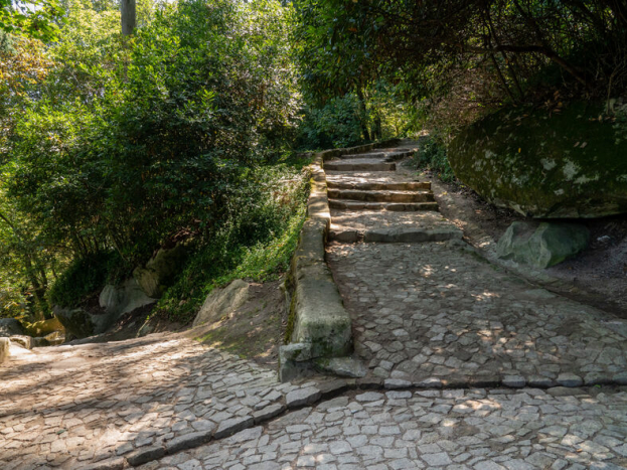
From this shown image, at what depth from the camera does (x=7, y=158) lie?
12.8m

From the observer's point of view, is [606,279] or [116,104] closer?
[606,279]

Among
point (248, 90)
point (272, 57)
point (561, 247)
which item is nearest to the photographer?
point (561, 247)

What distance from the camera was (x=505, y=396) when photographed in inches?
113

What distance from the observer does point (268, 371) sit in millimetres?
3579

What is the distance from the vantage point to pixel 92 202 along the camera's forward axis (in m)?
8.66

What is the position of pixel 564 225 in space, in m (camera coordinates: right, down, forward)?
(3.18, -0.11, 5.05)

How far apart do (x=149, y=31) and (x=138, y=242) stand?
501 cm

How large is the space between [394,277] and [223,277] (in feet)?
10.4

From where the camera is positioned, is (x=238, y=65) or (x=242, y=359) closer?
(x=242, y=359)

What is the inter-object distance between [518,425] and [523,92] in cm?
461

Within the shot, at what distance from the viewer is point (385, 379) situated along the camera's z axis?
3.14m

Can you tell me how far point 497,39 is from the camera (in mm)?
4752

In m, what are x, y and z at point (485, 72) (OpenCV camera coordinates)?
(2.57, -2.42, 5.94)

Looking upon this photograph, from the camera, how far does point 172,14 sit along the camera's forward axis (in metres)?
16.0

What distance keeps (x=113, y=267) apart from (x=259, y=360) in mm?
8282

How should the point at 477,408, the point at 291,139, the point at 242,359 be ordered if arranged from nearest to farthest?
the point at 477,408
the point at 242,359
the point at 291,139

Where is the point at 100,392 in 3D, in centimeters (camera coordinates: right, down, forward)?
(-192, 142, 361)

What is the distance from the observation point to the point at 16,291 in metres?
13.5

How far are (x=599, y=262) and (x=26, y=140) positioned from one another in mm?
10436

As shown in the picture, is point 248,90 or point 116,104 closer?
point 116,104

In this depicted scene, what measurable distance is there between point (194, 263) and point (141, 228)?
2.23 metres

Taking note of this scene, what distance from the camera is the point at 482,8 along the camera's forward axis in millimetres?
4504
